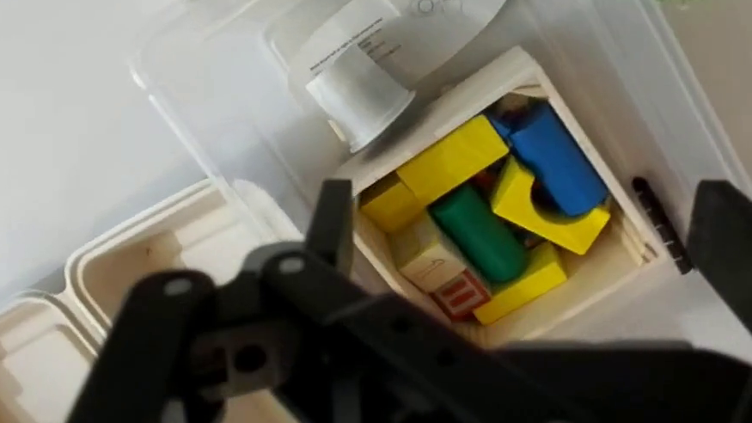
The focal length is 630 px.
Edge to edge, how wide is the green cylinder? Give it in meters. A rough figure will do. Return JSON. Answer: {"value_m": 0.03}
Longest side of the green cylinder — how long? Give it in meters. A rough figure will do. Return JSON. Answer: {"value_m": 0.07}
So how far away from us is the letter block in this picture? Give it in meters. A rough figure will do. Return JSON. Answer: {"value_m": 0.36}
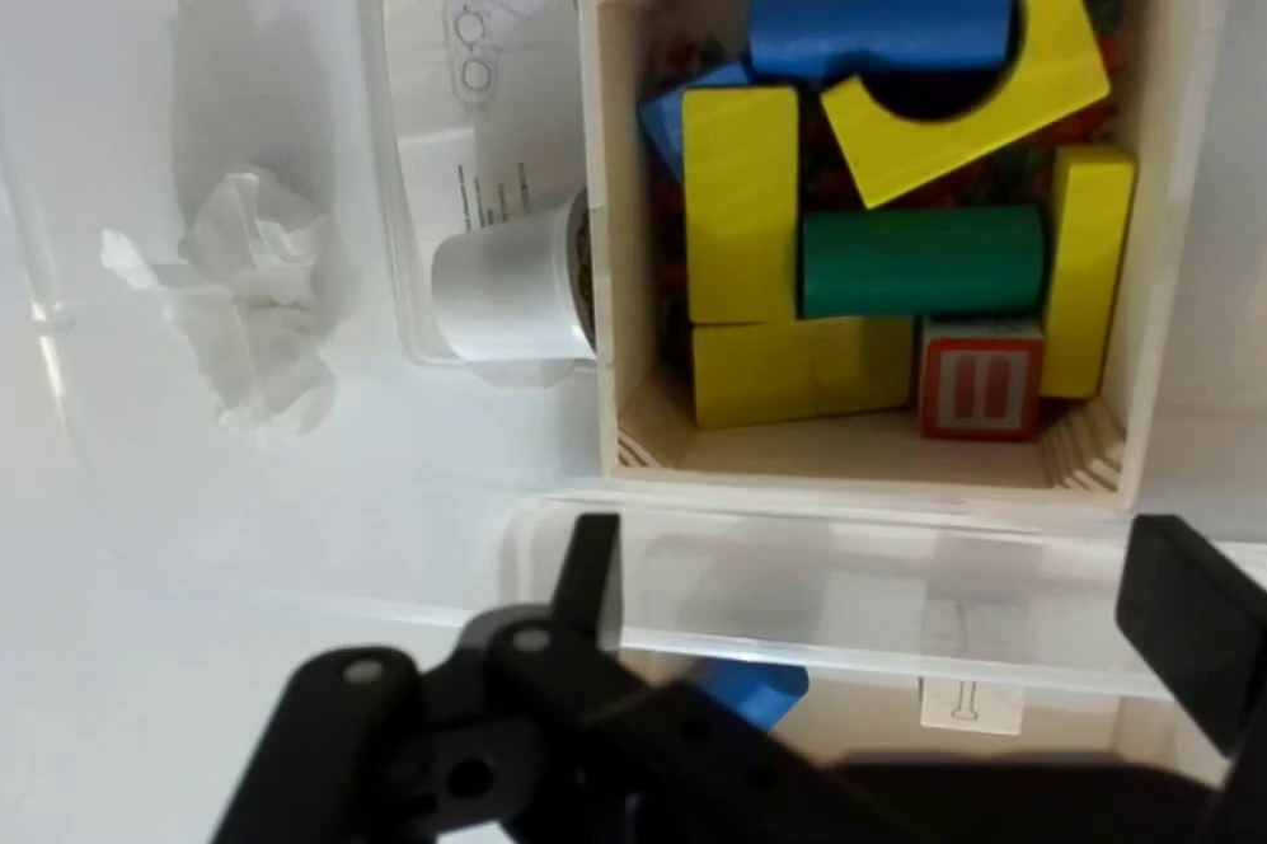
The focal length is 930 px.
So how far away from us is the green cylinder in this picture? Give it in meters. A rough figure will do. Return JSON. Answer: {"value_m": 0.24}
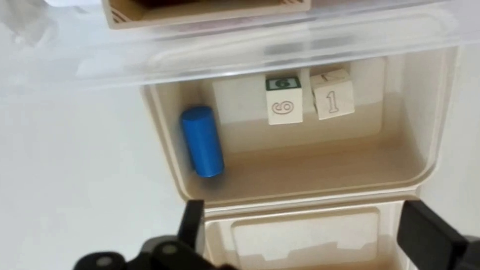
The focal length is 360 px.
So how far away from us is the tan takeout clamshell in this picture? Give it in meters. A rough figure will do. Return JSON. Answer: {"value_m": 0.36}
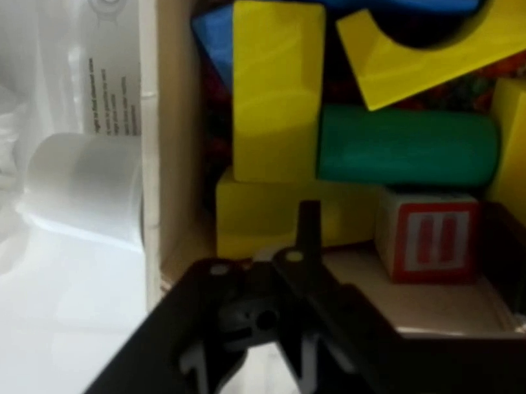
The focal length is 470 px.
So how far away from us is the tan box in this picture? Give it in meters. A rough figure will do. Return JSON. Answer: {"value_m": 0.13}
